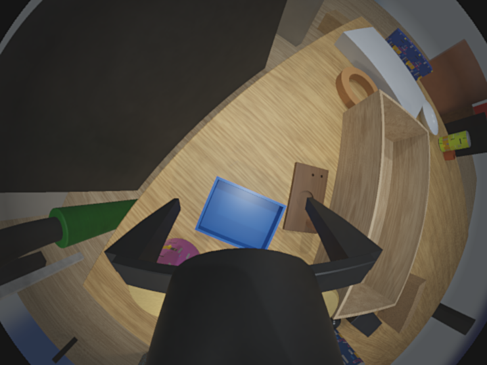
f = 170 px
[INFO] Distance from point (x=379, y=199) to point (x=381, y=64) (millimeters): 311
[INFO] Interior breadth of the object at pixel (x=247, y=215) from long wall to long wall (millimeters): 75
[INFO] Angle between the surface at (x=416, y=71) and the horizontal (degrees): 90
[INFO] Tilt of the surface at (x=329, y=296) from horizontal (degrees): 0
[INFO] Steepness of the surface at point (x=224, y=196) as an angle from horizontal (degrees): 0
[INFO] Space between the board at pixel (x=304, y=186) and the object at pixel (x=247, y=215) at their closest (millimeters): 9
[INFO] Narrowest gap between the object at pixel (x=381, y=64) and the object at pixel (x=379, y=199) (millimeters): 43
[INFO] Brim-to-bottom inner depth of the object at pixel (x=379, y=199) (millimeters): 101
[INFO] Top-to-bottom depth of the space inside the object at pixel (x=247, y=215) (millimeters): 20
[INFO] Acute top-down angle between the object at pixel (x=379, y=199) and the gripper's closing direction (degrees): 75
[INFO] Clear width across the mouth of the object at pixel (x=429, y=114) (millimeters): 112
